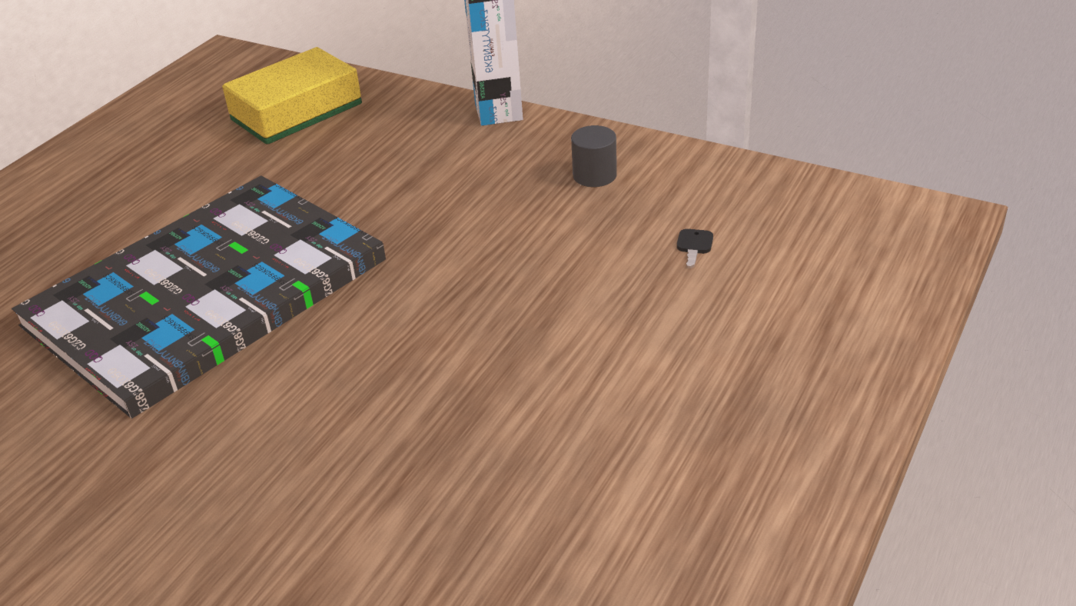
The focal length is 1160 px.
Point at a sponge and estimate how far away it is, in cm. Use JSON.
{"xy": [292, 94], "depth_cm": 109.5}
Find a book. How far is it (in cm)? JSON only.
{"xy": [197, 292], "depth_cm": 89.6}
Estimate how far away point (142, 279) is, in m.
0.914
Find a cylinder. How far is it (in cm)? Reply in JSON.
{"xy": [594, 155], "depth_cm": 99.1}
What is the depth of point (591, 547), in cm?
70.2
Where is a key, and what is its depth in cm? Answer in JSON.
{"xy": [694, 244], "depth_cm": 93.1}
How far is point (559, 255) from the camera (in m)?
0.936
